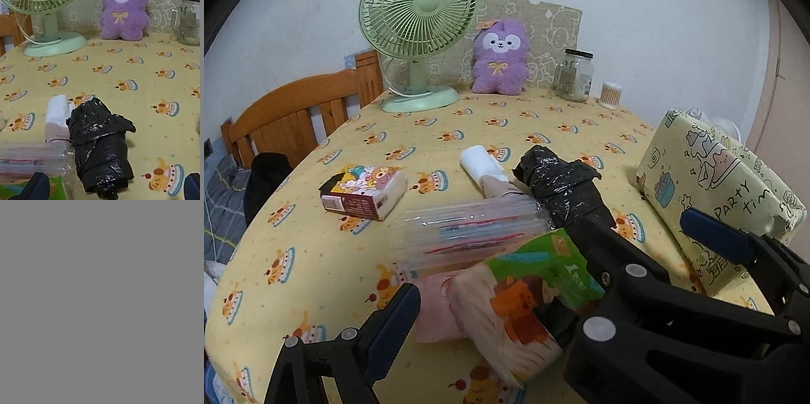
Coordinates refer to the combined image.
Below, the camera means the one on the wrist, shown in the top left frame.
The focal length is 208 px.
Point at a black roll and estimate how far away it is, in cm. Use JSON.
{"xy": [102, 156], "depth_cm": 16.5}
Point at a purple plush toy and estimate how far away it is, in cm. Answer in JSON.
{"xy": [125, 7], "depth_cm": 49.5}
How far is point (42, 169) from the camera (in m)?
0.16
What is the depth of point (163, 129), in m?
0.23
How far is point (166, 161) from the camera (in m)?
0.19
